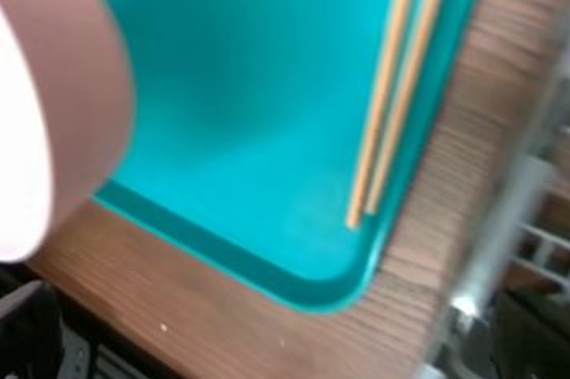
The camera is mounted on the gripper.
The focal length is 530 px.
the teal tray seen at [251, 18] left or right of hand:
left
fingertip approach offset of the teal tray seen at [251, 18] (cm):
24
